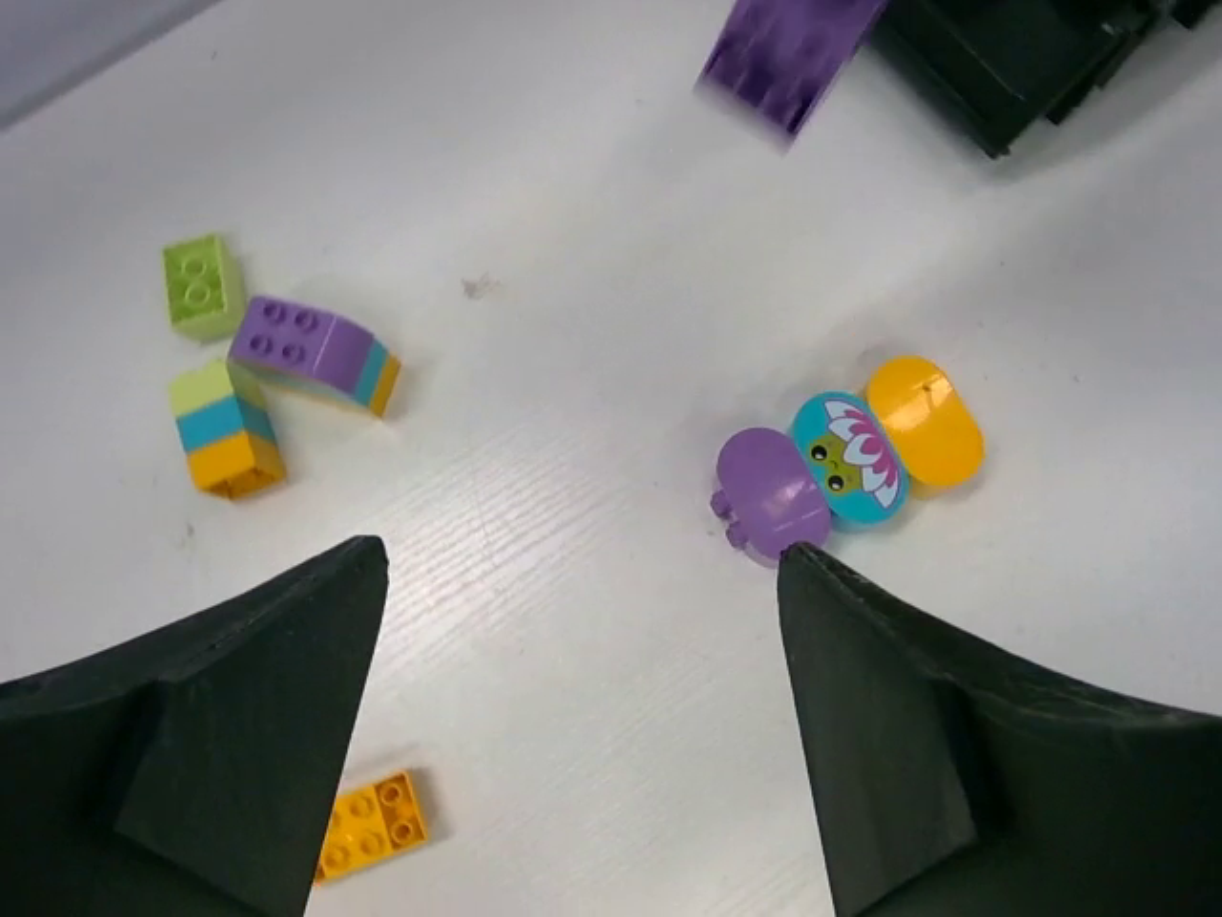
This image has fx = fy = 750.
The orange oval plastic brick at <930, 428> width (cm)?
approx. 3.7 centimetres
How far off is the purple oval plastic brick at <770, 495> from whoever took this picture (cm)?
approx. 32.8 centimetres
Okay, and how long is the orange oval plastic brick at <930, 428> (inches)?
approx. 2.4 inches
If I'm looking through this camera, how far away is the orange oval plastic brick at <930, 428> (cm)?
approx. 33.0 centimetres
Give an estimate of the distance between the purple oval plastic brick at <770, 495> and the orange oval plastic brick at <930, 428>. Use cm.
approx. 7.8 centimetres
